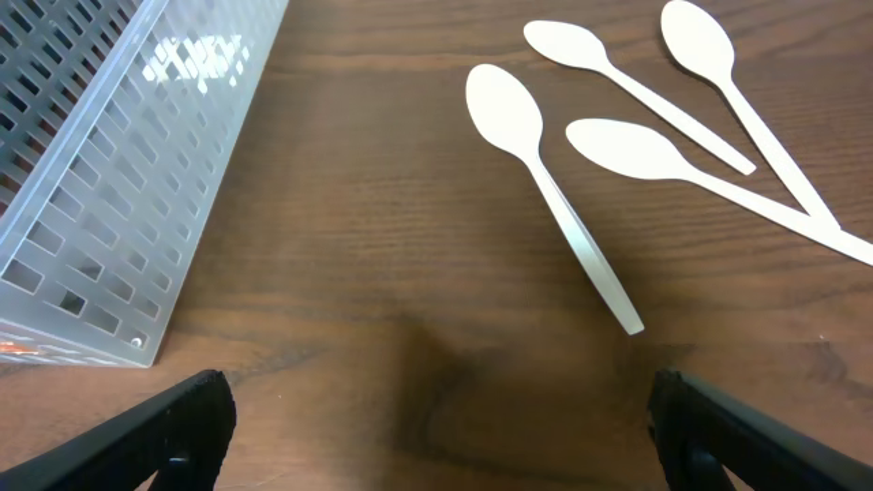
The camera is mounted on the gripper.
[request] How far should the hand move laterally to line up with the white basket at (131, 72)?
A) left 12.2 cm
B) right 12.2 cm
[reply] A) left 12.2 cm
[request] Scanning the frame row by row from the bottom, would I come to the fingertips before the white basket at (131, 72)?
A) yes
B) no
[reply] A) yes
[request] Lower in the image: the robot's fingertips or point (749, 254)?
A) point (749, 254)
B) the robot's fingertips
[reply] B) the robot's fingertips
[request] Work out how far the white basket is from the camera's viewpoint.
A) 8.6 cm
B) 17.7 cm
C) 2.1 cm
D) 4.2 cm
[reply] B) 17.7 cm
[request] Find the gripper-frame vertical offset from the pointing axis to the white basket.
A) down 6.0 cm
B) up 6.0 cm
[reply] B) up 6.0 cm
